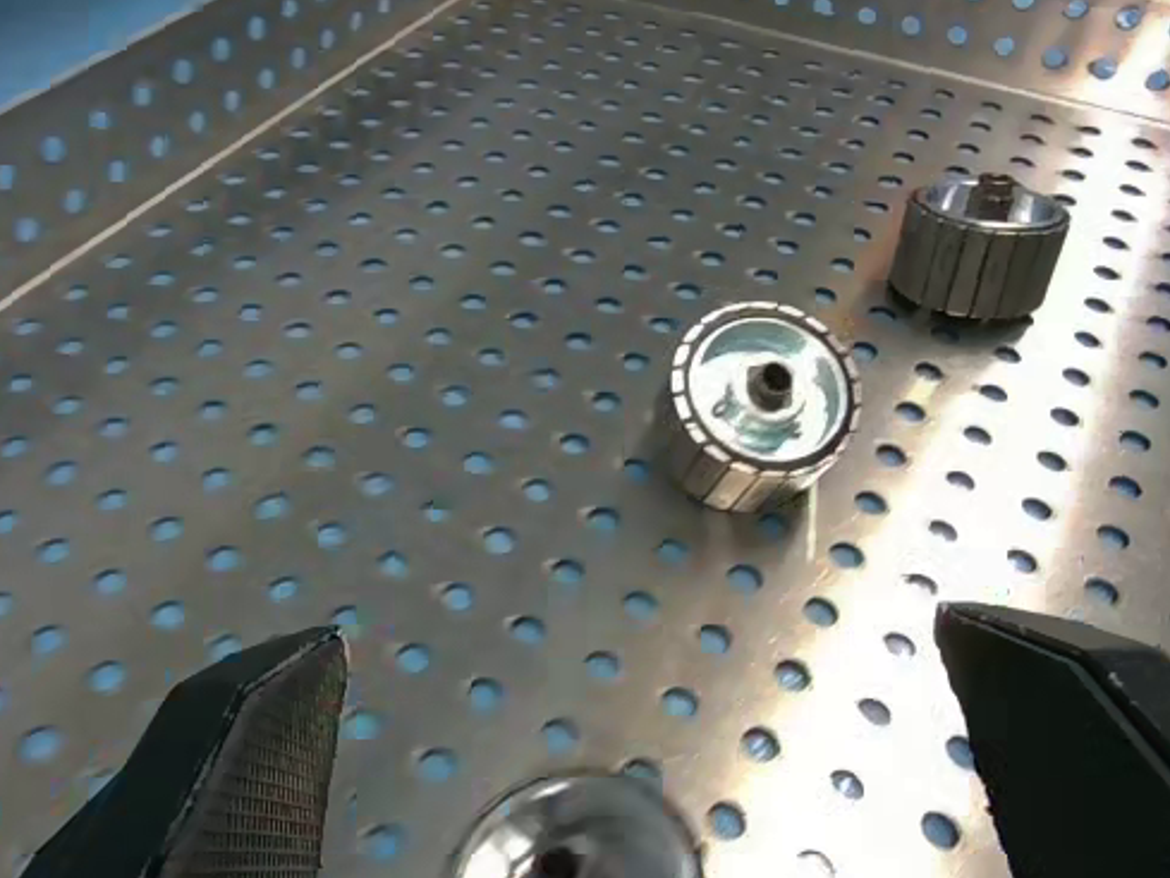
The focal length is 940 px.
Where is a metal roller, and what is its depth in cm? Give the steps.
Pixel: (982, 240)
Edges: (904, 221), (1052, 270)
Size in pixels = sqrt((1052 - 904)^2 + (270 - 221)^2) = 156 px
Physical size: about 3.9 cm
Distance = focal length * physical size / size in pixels = 940 * 3.9 / 156 = 23.5 cm
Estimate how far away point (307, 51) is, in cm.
31.9
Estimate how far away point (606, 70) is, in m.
0.331
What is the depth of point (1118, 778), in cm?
7.1
